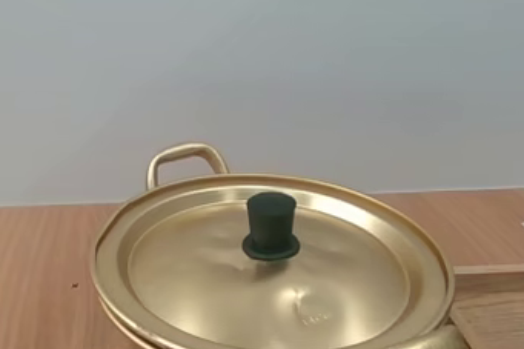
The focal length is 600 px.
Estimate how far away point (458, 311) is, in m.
0.35
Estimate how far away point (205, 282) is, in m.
0.27
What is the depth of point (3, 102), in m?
0.45
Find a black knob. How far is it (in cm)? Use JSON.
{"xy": [272, 226], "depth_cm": 27.5}
